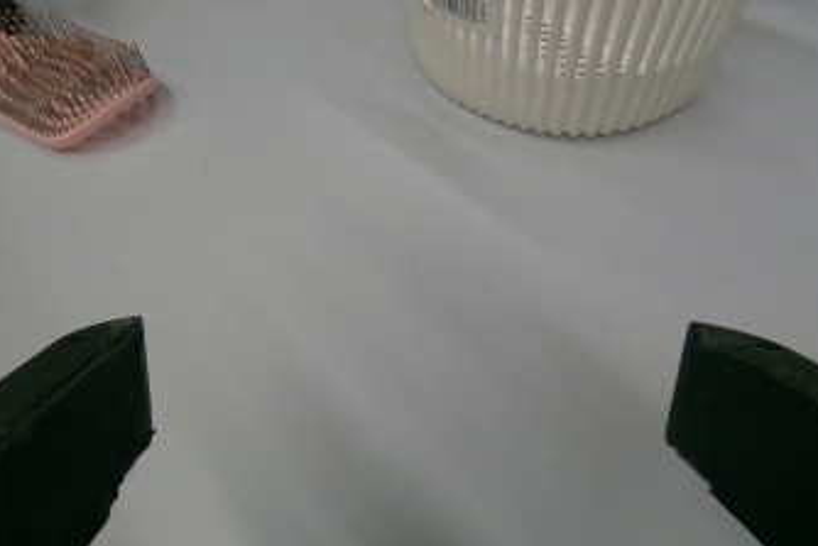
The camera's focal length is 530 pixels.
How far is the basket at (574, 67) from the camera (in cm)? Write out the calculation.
Real span: about 12.7 cm
Opposite edges: (422, 68), (711, 68)
Apparent span = 711 - 422 = 289 px
Distance from the camera = focal length * real span / apparent span = 530 * 12.7 / 289 = 23.3 cm
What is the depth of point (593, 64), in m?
0.212
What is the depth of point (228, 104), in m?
0.289
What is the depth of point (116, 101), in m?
0.280
